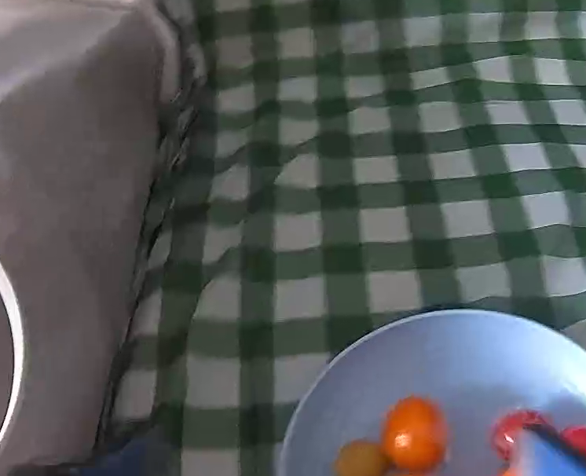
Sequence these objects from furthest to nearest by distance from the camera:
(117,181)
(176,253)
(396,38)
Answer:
(396,38) > (176,253) > (117,181)

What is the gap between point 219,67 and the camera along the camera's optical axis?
0.530 metres

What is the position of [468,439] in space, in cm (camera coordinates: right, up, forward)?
(9.2, -10.5, 28.5)

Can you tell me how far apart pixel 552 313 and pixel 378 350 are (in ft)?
0.389

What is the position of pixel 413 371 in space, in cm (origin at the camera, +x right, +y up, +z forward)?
(6.5, -7.3, 30.8)

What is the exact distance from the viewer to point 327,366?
0.300 metres

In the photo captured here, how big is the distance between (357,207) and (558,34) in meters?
0.287

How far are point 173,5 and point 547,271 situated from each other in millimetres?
362

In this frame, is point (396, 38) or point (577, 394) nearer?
point (577, 394)

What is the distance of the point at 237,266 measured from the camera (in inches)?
15.07

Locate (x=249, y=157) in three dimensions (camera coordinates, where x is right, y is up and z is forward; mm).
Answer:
(-35, 63, 458)

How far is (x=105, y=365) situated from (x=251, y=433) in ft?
0.295

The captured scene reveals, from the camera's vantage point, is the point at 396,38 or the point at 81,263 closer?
the point at 81,263

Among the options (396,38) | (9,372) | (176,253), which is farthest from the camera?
(396,38)

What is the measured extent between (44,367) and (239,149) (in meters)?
0.262

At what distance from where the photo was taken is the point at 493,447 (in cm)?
27.8

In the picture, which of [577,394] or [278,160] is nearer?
[577,394]

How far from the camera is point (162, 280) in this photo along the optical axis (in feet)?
1.253

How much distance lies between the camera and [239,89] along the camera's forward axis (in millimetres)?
518

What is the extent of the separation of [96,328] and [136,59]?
0.192 m

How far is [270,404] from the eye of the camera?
31.7 cm

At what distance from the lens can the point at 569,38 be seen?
500mm

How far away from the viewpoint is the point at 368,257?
381 millimetres
